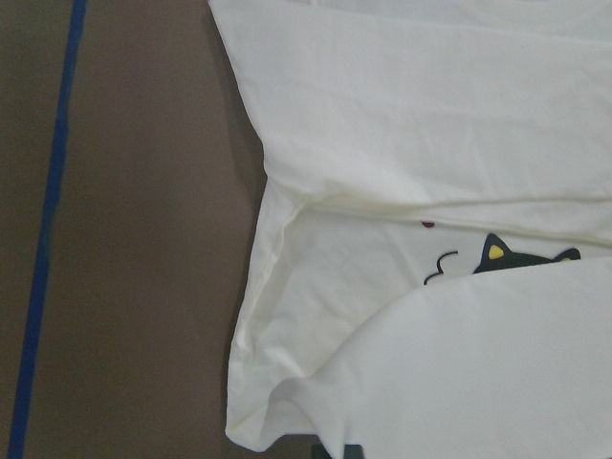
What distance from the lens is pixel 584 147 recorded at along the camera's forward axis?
1.164 ft

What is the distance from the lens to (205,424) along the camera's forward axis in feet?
1.051

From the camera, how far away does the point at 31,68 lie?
1.039 ft

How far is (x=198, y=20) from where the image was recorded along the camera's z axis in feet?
1.095

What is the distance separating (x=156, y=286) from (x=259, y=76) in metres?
0.173

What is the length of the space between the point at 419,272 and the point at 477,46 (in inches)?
7.35

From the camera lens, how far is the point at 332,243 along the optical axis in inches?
12.97

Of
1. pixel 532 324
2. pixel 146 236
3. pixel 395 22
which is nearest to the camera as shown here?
pixel 532 324

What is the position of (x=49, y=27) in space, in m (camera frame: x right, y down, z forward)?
(-0.187, -0.149, 0.321)

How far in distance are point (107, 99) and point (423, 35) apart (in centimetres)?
24.5

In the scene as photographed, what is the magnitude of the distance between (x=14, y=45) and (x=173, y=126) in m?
0.125

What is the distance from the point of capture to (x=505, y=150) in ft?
1.133

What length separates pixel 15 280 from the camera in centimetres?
31.1

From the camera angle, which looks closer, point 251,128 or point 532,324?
point 532,324

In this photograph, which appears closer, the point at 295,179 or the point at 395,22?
the point at 295,179

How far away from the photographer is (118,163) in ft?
1.057

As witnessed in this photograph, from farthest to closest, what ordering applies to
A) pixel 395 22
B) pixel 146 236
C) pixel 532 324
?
pixel 395 22 > pixel 146 236 > pixel 532 324

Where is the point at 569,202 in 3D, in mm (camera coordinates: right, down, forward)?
(206, -23, 348)

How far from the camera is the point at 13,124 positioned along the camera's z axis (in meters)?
0.313

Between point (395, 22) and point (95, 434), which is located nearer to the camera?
point (95, 434)

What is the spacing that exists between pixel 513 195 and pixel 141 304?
0.290m

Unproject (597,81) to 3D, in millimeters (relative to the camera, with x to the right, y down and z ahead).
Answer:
(239, -124, 363)

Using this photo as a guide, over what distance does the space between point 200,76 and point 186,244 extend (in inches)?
4.96
